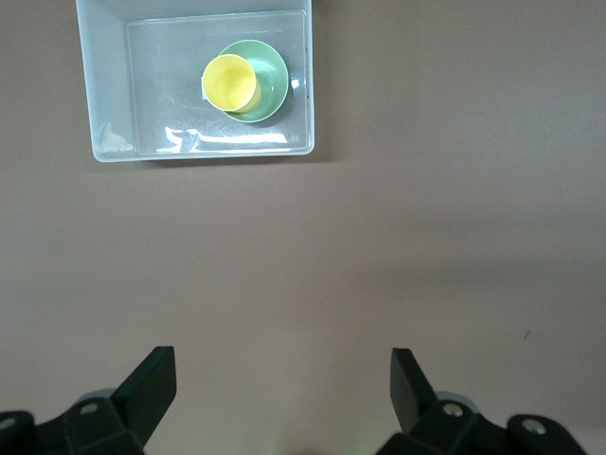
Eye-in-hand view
Operator: Depth estimate for the spot at pixel 99,297, please. Use inches. A rough figure will do.
Robot: 26 in
Operator: From this vantage point, how far off is the spot at pixel 234,295 (inches)? A rough figure will do.
Robot: 25 in
Operator: For this image, is the camera closer to the spot at pixel 517,93 or not, when compared with the spot at pixel 72,270? Yes or no?
Robot: yes
Operator: I need the actual distance from the spot at pixel 490,284 to the spot at pixel 517,93, not the on-screen one. Use inches. A rough figure will do.
Robot: 12 in
Operator: In this picture, how far from the camera is the spot at pixel 411,137 (inches)? A rough figure will do.
Robot: 23 in
Operator: Range to the spot at pixel 490,284 (inches)? A rough figure will do.
Robot: 24 in
Operator: Quick one: depth of the spot at pixel 397,177 (inches)? A rough figure will do.
Robot: 24 in
Operator: dist the spot at pixel 411,137 to the spot at pixel 72,270 (inches)? A rough figure will do.
Robot: 25 in
